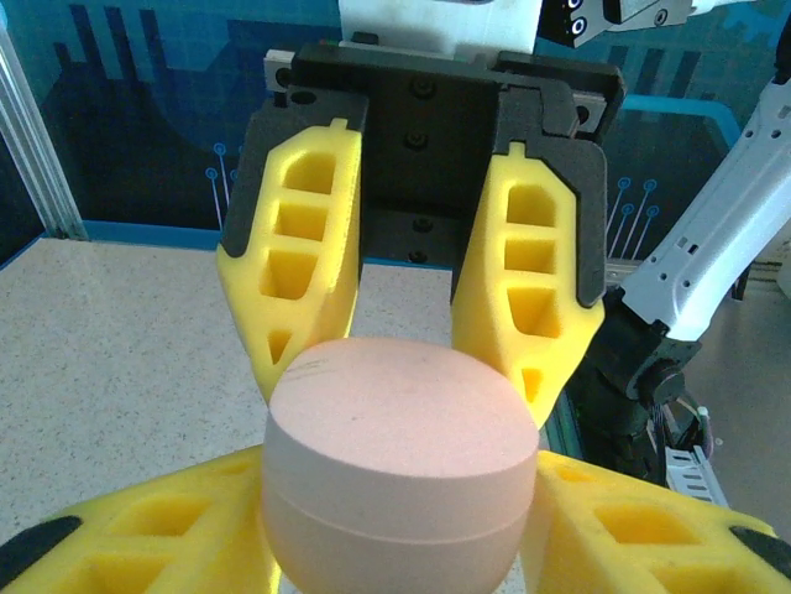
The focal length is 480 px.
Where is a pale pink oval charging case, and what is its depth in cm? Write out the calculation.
Pixel: (402, 444)
Edge pixels: (263, 465), (535, 465)
Span in the image = 535 - 263 = 272 px
True span: about 3.4 cm
Distance = focal length * true span / span in the image = 480 * 3.4 / 272 = 6.0 cm
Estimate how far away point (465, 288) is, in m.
0.12
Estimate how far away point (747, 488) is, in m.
0.46
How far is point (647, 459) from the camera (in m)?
0.45
